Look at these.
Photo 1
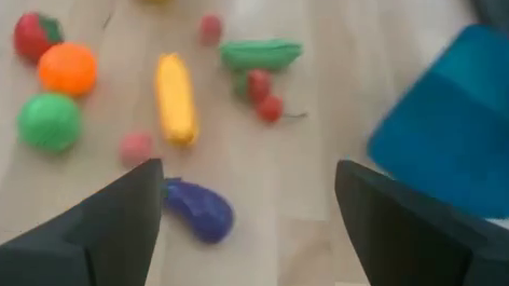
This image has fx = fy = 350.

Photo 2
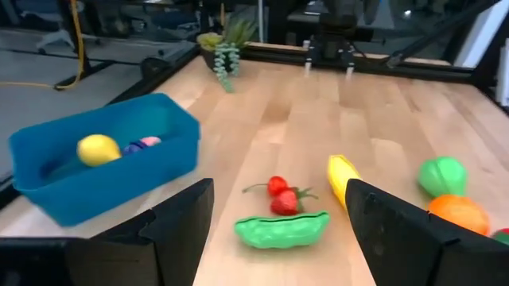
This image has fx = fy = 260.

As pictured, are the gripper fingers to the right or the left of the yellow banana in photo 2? Left.
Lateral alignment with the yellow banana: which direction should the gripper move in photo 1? Left.
